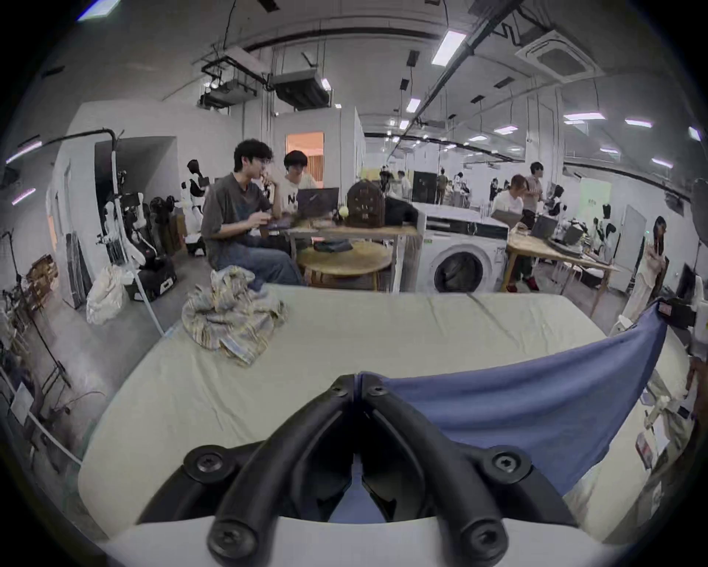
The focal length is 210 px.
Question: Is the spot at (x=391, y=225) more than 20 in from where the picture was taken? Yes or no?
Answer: yes

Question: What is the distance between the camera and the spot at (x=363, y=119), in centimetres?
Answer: 554.6 cm

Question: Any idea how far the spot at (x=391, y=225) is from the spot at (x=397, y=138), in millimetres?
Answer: 6696 mm

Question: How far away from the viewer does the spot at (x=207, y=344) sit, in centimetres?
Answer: 52.7 cm

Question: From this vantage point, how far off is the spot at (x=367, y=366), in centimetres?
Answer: 52.9 cm

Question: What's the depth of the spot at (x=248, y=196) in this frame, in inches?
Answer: 47.2 in

